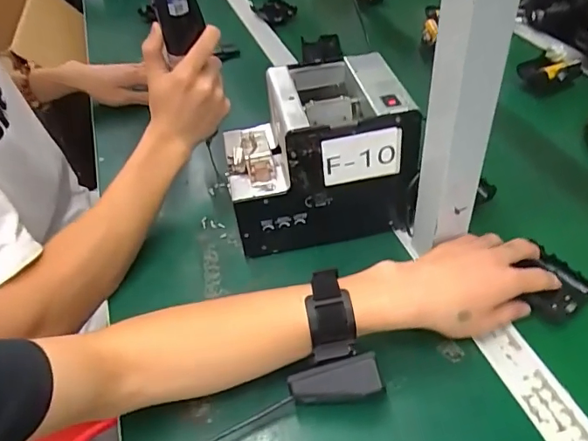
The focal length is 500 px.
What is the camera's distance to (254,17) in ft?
3.333

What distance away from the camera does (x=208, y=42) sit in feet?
1.702

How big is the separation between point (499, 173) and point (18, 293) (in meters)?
0.619

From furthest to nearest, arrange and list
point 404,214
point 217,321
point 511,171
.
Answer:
1. point 511,171
2. point 404,214
3. point 217,321

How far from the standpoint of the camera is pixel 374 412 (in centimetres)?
39.1

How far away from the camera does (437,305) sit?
0.380 metres

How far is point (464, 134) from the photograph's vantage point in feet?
1.287

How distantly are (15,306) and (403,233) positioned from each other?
0.370 metres

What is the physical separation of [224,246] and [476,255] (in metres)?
0.256

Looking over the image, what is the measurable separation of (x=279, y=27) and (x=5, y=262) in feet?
2.469

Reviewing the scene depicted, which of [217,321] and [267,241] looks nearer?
[217,321]

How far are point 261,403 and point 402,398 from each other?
11.2 cm

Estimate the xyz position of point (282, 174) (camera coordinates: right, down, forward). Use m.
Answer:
(-0.011, -0.047, 0.505)

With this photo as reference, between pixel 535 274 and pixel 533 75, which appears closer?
pixel 535 274

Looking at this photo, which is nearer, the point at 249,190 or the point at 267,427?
the point at 267,427

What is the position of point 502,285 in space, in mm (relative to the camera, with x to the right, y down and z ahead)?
(171, 53, 400)

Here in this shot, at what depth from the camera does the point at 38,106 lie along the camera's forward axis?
0.760 meters

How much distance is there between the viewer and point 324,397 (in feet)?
1.251

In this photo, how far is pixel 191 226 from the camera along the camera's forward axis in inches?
22.34

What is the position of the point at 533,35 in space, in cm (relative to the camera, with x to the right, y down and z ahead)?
(43.9, -34.0, 88.5)

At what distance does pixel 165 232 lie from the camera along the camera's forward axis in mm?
568

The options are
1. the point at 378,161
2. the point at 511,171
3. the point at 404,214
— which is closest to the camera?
the point at 378,161

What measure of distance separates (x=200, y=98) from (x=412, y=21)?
708 mm
